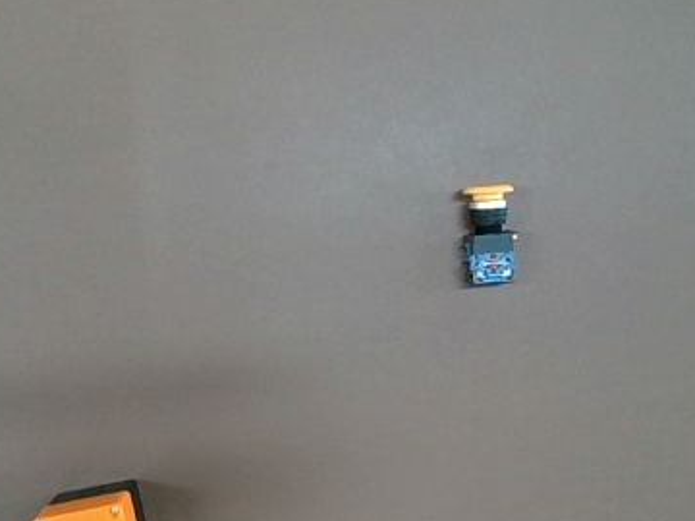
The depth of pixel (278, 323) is 0.608 m.
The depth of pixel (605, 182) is 0.626 m.
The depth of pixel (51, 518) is 0.536 m.
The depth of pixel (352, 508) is 0.616 m.
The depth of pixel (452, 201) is 0.617 m.
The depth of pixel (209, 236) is 0.602 m.
